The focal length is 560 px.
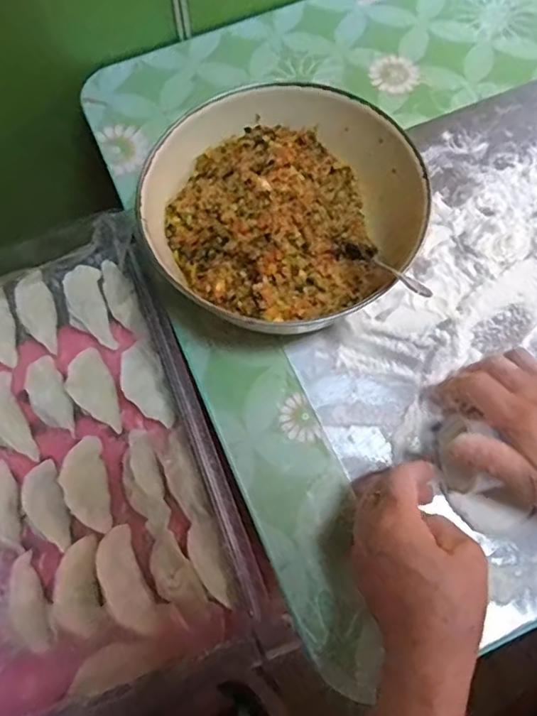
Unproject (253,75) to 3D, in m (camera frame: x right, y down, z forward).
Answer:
(-0.015, -0.282, 0.558)

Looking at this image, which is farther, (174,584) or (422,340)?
(422,340)

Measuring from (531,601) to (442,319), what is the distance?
214 millimetres

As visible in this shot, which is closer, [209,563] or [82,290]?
[209,563]

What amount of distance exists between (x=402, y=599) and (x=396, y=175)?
0.298 m

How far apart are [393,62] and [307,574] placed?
0.483m

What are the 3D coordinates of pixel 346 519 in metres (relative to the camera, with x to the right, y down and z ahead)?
(0.056, 0.115, 0.398)

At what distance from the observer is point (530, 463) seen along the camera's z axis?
34.0cm

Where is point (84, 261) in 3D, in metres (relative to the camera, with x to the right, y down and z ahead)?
(-0.165, -0.087, 0.503)

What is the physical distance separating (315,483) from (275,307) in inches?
5.18

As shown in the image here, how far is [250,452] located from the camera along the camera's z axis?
41.9 centimetres

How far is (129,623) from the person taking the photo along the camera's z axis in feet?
1.260

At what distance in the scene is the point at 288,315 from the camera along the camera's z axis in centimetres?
39.0

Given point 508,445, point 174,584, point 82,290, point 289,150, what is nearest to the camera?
point 508,445

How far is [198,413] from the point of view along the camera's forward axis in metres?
0.424

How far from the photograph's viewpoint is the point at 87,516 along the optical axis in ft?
1.388

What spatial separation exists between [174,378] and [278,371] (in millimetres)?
82

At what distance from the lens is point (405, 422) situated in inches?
16.60

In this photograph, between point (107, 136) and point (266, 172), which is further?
point (107, 136)

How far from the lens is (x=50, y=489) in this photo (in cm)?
43.7

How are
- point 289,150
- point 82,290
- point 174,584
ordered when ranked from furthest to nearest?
point 82,290, point 289,150, point 174,584

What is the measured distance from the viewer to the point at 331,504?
1.322 ft

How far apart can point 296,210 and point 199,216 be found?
74mm
